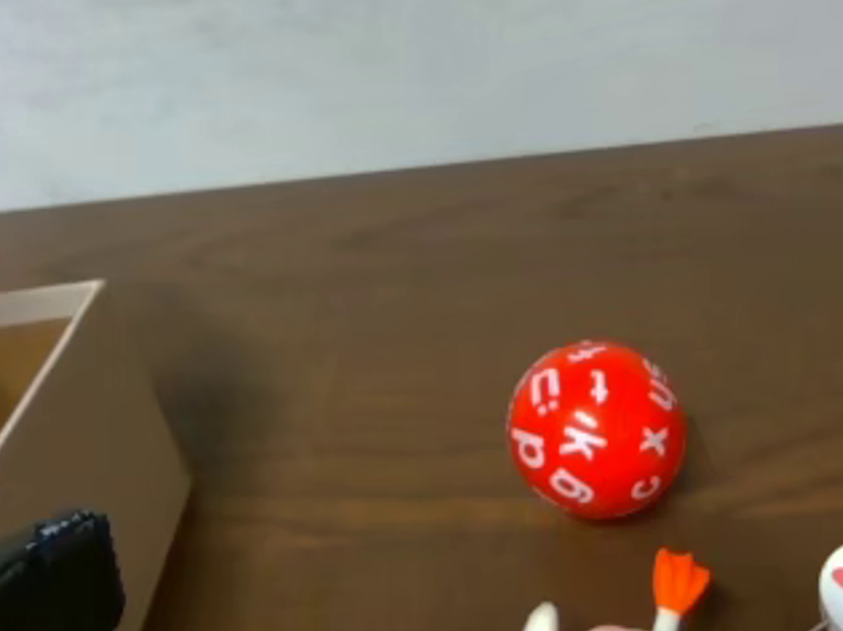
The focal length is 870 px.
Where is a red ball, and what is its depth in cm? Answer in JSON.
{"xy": [595, 415], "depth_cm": 28.4}
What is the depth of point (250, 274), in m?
0.52
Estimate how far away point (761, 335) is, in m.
0.40
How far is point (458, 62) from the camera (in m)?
0.58
